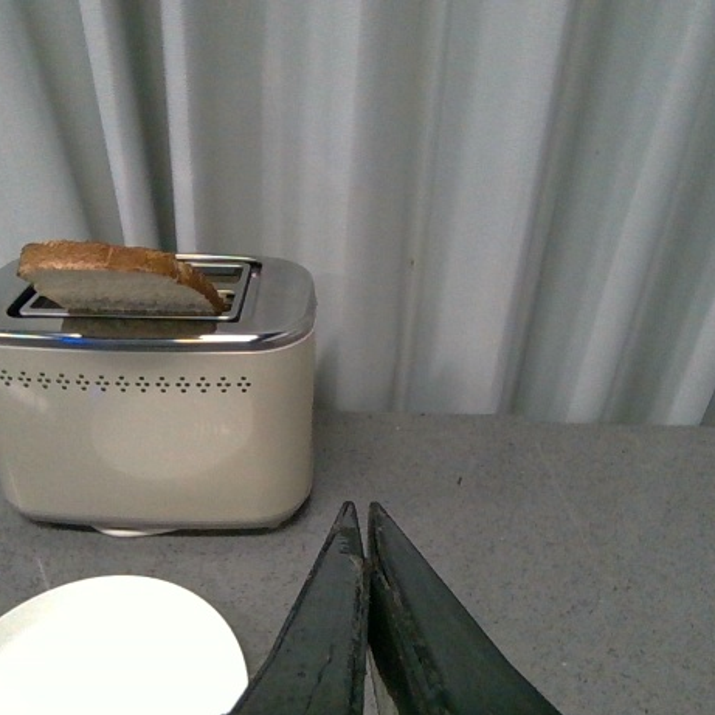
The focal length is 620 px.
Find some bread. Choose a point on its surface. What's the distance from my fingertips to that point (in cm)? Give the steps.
Where the fingertips would meet: at (342, 518), depth: about 10.0 cm
Bread: at (92, 278), depth: about 34.6 cm
Forward = object depth - fingertip depth = 34.6 - 10.0 = 24.6 cm
Right of the fingertips: about -12.1 cm
Down from the fingertips: about -7.9 cm
Straight-line distance = sqrt(forward^2 + right^2 + down^2) = sqrt(24.6^2 + (-12.1)^2 + (-7.9)^2) = 28.5 cm
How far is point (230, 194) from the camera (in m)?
0.59
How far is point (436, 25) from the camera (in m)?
0.51
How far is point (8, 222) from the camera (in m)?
0.55
